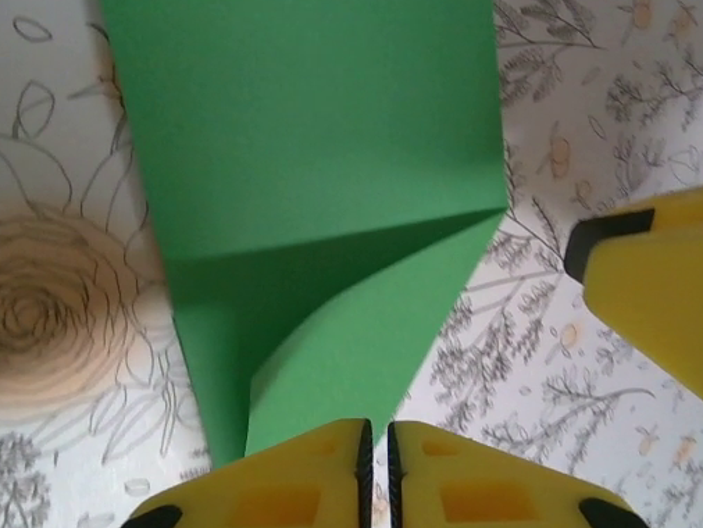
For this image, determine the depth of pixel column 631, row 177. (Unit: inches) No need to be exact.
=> approx. 8 inches
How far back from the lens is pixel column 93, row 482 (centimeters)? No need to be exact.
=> approx. 12 centimeters
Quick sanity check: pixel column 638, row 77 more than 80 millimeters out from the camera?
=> yes
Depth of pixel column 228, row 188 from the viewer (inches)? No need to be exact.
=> approx. 5 inches
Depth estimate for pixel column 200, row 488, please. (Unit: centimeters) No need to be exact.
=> approx. 7 centimeters
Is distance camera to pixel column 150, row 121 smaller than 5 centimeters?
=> no
